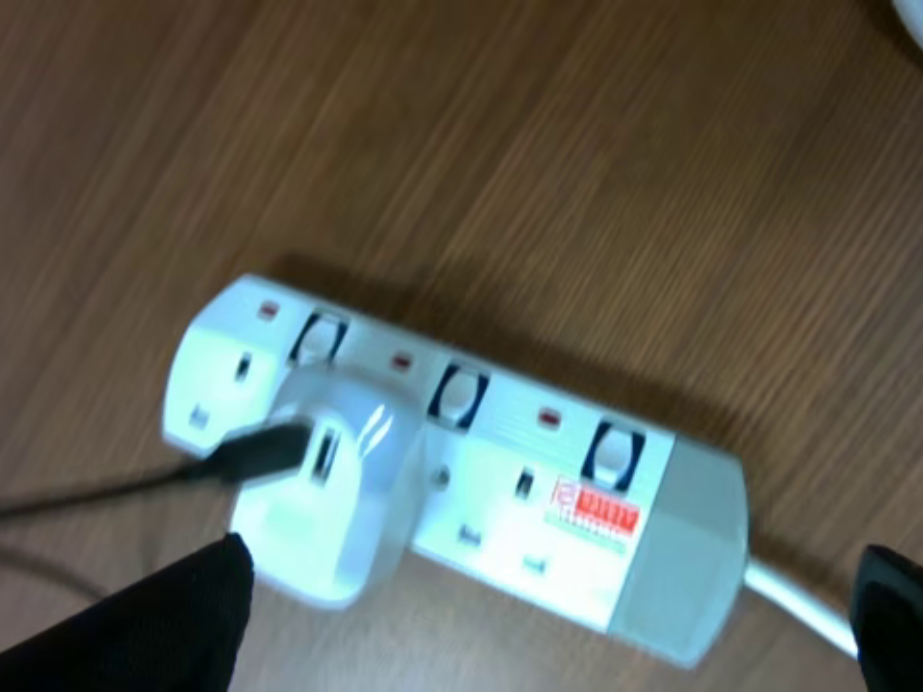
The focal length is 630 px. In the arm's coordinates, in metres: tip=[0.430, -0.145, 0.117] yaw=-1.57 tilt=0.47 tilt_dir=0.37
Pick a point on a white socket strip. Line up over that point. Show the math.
White socket strip: at (585, 508)
Going straight down, the gripper lands at: (611, 459)
Offset right in the picture ≈ -0.008 m
Offset up in the picture ≈ -0.015 m
Picture right, in the arm's axes = (cos(yaw), sin(yaw)) = (cos(-1.57), sin(-1.57)) = (0.001, -1.000)
Picture up, in the arm's axes = (-sin(yaw), cos(yaw)) = (1.000, 0.001)
Move = offset right × picture right + offset up × picture up = -0.008 × (0.001, -1.000) + (-0.015) × (1.000, 0.001) = (-0.015, 0.008) m
New position = tip + move = (0.430, -0.145) + (-0.015, 0.008) = (0.415, -0.137) m
Distance to move = √((-0.015)² + 0.008²) = 0.017 m
Lined up to begin with (within 0.02 m)? 0.017 < 0.02, so yes
